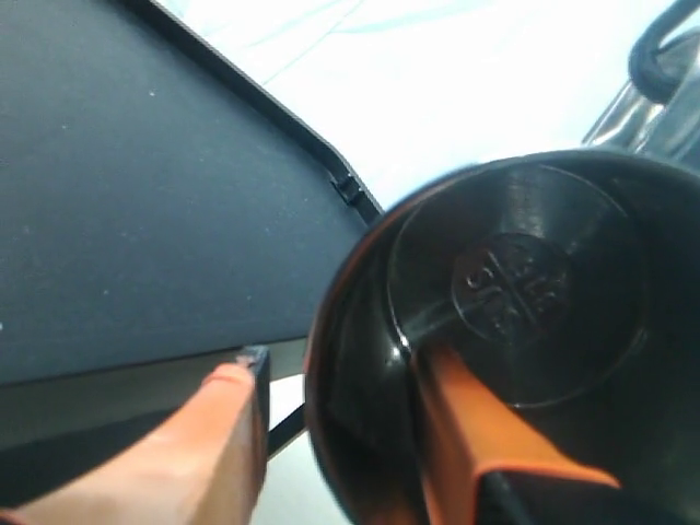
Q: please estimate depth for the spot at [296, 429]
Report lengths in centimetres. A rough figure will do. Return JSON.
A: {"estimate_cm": 28}
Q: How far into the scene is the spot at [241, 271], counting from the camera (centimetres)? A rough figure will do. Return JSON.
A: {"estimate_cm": 16}
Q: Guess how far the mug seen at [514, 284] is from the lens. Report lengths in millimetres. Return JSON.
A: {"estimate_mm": 129}
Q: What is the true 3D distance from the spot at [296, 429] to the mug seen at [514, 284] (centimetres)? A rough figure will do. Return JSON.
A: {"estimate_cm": 18}
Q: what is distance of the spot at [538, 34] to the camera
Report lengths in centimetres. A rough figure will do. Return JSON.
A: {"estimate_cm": 50}
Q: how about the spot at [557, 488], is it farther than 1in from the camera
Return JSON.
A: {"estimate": true}
